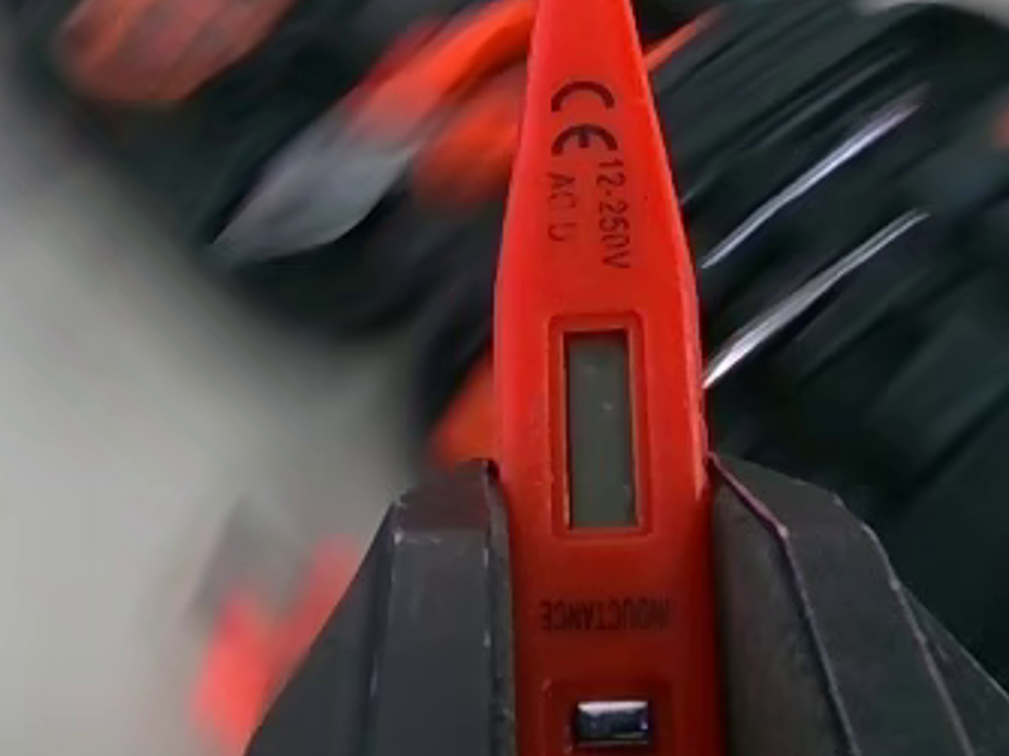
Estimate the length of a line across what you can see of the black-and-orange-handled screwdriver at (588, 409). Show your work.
True span ≈ 1.6 cm
Edges: (499, 413), (704, 406)
Span in the image = √((704 − 499)² + (413 − 406)²) = 205 px
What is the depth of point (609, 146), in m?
0.100
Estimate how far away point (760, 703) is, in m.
0.075
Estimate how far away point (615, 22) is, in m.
0.106
